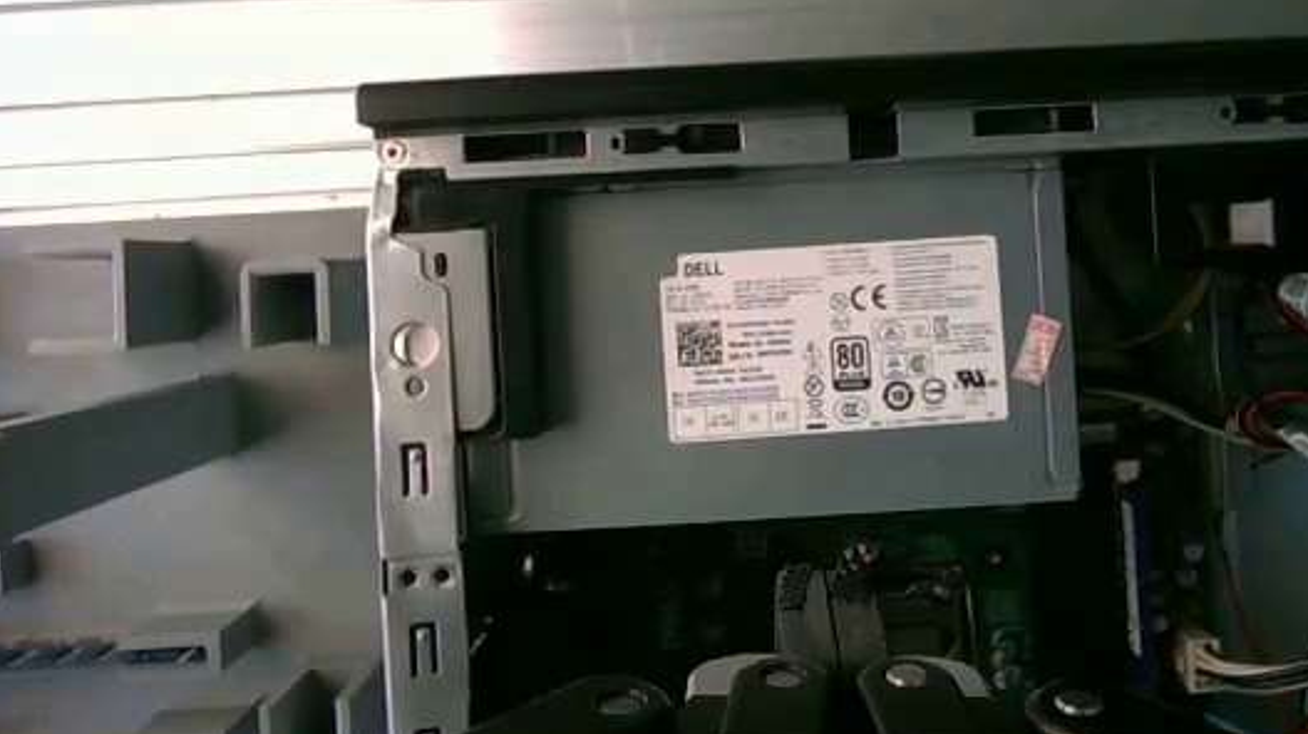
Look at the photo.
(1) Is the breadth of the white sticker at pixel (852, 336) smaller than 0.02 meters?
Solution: No
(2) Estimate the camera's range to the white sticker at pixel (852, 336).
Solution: Looks like 22 centimeters.
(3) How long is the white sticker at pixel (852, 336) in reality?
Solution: My estimate is 8 centimeters.
